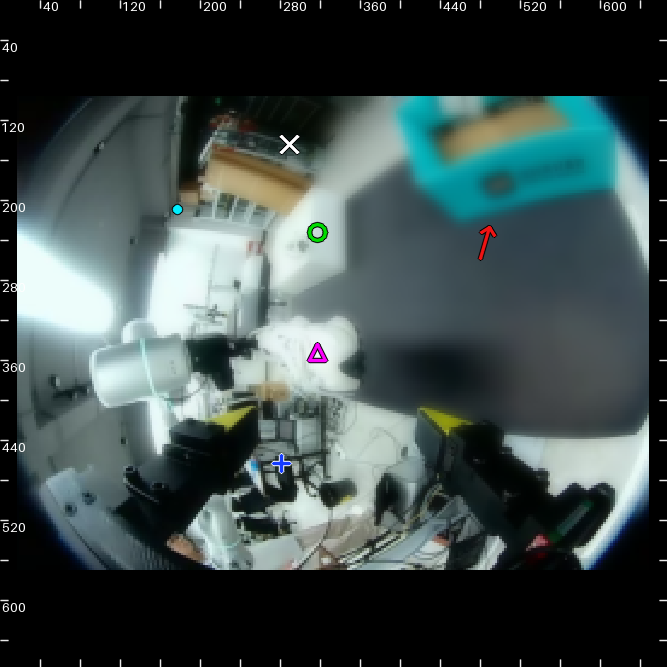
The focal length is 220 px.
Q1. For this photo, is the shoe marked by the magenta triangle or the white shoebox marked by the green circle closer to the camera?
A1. shoe

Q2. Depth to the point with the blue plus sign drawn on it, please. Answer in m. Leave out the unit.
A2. 2.12

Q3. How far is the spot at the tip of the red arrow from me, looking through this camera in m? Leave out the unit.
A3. 0.31

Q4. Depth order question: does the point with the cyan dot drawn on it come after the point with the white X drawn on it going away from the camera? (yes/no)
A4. Yes

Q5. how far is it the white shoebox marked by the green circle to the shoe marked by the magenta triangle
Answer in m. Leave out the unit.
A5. 0.50

